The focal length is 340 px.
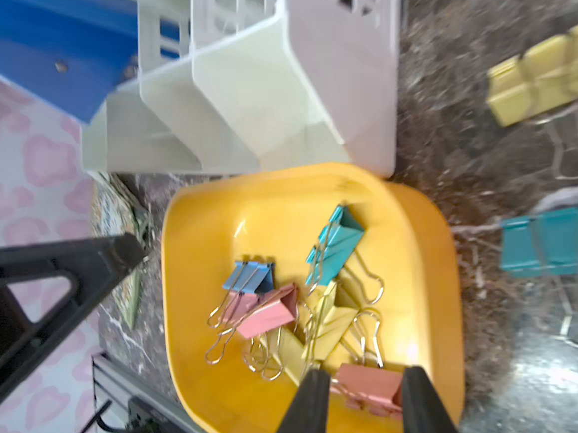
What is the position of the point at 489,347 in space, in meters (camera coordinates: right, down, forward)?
(0.107, 0.066, 0.165)

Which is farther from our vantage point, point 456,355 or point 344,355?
point 344,355

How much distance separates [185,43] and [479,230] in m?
0.25

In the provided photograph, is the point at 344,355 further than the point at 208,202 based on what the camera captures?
No

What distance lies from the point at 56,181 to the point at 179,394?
1.915ft

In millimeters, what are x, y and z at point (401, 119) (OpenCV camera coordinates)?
(70, -57, 197)

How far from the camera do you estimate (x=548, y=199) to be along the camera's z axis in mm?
138

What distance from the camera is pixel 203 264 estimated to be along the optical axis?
0.32 m

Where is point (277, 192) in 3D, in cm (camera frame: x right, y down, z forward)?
(-0.7, -1.9, 27.7)

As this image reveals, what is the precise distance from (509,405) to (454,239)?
0.277 ft

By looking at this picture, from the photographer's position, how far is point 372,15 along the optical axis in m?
0.18

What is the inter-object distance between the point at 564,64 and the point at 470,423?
178mm

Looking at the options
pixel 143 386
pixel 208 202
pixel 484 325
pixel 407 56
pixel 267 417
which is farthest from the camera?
pixel 143 386

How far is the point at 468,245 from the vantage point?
17.0cm

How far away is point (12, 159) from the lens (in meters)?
0.70

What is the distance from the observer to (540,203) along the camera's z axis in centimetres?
14.1

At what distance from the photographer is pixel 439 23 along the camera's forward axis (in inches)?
6.82

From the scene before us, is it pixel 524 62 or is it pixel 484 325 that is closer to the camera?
pixel 524 62

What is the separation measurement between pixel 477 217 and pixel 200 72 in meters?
0.17

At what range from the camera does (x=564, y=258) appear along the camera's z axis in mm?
119

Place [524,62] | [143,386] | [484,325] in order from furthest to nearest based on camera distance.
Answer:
[143,386] → [484,325] → [524,62]

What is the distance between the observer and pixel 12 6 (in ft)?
0.86

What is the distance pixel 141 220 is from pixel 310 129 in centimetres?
34.2
